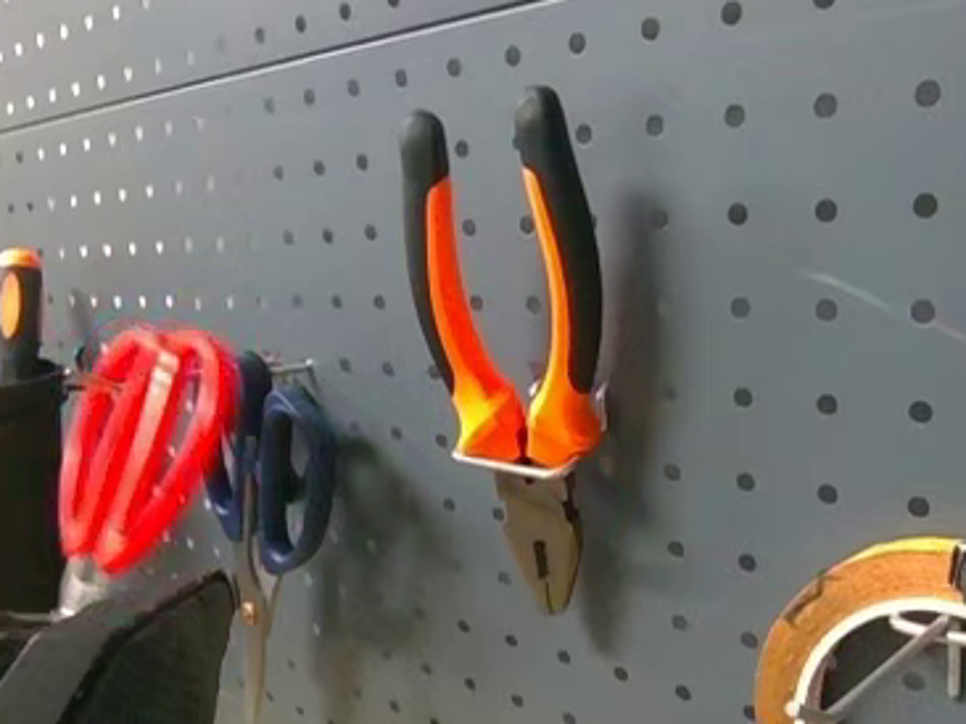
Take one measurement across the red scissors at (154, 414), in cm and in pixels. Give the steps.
Real size ≈ 9.1 cm
Endpoints: (87, 557), (193, 332)
Size in the image = √((193 - 87)² + (557 - 332)²) = 249 px
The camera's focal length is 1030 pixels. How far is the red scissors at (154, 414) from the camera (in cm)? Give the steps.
Depth = focal length × real size / size in the image = 1030 × 9.1 / 249 = 37.6 cm
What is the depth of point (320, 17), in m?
0.344
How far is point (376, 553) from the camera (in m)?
0.409
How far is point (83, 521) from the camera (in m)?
0.375
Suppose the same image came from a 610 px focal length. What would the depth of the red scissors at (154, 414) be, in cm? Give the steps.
Depth = focal length × real size / size in the image = 610 × 9.1 / 249 = 22.3 cm
